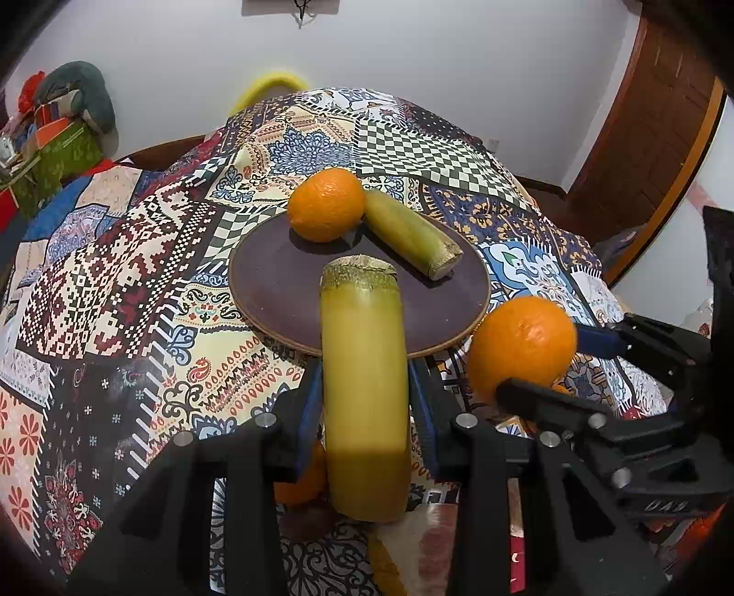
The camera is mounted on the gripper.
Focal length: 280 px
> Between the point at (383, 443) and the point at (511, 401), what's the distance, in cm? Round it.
6
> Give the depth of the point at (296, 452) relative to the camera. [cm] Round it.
7
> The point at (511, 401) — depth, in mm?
105
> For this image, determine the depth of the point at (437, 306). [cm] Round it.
19
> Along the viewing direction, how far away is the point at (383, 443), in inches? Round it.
4
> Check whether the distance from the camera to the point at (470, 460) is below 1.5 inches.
No.
